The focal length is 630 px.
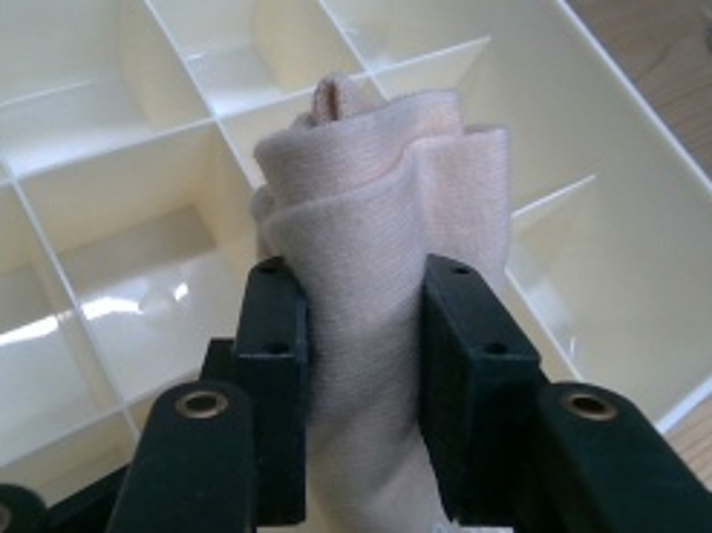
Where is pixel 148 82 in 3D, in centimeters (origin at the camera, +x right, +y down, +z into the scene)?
(-7.0, -6.2, 20.5)

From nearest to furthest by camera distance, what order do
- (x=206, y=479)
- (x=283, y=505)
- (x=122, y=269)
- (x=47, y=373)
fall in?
(x=206, y=479), (x=283, y=505), (x=47, y=373), (x=122, y=269)

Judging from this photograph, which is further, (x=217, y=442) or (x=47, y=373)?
(x=47, y=373)

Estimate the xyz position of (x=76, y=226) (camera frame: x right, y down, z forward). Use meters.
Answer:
(-0.084, -0.012, 0.180)

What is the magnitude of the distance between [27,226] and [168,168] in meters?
0.044

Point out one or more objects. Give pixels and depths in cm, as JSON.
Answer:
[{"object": "rolled beige cloth", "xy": [384, 214], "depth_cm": 8.9}]

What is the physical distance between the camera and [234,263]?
0.204 meters

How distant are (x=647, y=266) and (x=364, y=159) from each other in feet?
0.526

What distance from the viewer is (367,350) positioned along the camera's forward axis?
9.2cm

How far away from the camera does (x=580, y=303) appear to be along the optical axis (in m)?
0.243

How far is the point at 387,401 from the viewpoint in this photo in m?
0.093

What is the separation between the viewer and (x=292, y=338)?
0.078m

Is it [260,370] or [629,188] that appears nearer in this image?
[260,370]

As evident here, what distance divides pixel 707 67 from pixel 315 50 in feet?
0.843

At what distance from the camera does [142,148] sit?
16.5 cm

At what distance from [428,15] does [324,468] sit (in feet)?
0.671

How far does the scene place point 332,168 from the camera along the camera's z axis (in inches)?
3.43

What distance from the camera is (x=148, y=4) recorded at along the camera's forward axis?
0.183 meters
